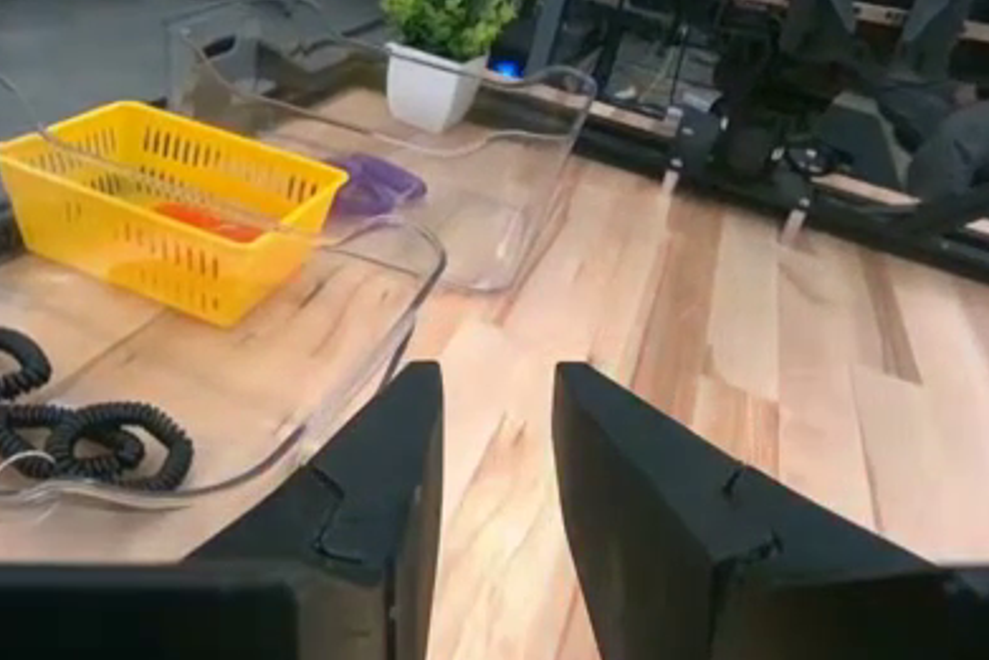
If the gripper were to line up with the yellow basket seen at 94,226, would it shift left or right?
left
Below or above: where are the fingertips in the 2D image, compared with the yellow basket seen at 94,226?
below
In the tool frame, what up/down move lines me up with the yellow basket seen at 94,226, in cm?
6.6cm down
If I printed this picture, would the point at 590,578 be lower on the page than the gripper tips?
yes
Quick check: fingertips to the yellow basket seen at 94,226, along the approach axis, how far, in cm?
28.7cm
